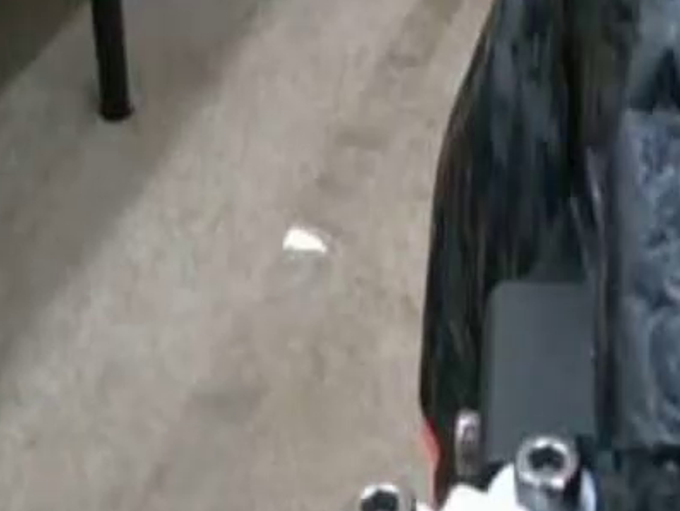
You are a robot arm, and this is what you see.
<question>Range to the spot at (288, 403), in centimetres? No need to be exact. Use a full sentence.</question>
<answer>The spot at (288, 403) has a depth from the camera of 65 cm.</answer>
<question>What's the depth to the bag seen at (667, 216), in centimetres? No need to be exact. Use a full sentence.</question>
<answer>From the look of it, the bag seen at (667, 216) is 9 cm from the camera.</answer>
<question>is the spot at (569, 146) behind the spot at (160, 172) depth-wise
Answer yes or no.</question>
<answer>No</answer>
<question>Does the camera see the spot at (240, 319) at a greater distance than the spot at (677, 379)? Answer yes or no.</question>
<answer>Yes</answer>
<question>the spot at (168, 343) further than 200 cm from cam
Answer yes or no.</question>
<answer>No</answer>
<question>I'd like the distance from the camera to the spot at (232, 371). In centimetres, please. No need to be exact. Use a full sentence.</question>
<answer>The estimated depth of the spot at (232, 371) from the camera is 66 cm.</answer>
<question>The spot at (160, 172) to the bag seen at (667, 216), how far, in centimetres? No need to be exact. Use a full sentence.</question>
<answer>The distance of the spot at (160, 172) from the bag seen at (667, 216) is about 70 cm.</answer>
